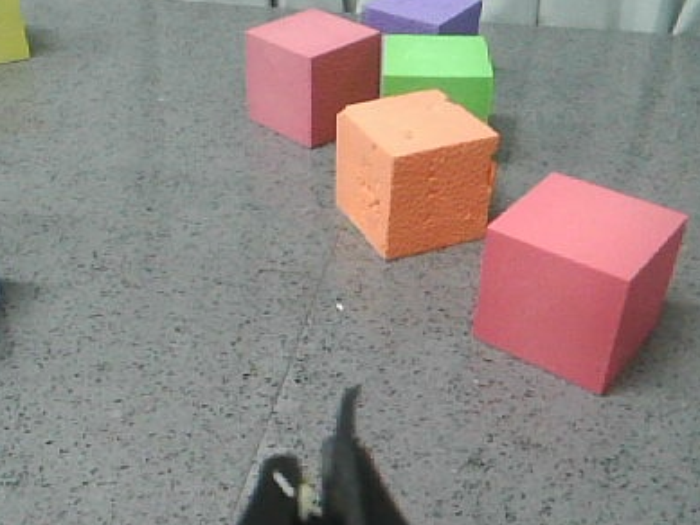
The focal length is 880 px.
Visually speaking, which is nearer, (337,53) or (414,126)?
(414,126)

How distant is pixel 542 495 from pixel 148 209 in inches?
10.61

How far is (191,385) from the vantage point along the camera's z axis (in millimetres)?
374

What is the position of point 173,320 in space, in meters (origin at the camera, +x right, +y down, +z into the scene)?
(-0.082, 0.027, 0.409)

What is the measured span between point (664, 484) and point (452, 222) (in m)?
0.171

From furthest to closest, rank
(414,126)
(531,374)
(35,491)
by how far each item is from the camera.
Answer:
(414,126) → (531,374) → (35,491)

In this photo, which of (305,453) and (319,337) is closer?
(305,453)

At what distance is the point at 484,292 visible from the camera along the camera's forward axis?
38.8 cm

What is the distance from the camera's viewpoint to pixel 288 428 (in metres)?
0.355

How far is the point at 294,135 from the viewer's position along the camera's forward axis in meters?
0.558

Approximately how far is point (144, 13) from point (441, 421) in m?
0.517

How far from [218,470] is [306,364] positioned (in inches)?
2.73

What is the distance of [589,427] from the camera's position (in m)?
0.361

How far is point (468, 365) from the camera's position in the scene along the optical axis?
38.9 centimetres

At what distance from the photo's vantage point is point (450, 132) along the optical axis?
44.0 centimetres

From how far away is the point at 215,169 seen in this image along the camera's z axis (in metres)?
0.529

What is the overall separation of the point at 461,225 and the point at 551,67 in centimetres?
25.5

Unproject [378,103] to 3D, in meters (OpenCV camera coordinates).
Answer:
(0.015, -0.083, 0.467)

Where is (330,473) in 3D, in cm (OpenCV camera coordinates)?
(-0.2, 2.5, 10.5)

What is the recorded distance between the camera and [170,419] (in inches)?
14.06

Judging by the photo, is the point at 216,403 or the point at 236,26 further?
the point at 236,26

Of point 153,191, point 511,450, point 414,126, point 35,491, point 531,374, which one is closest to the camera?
point 35,491

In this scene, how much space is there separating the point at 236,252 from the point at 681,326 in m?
0.217
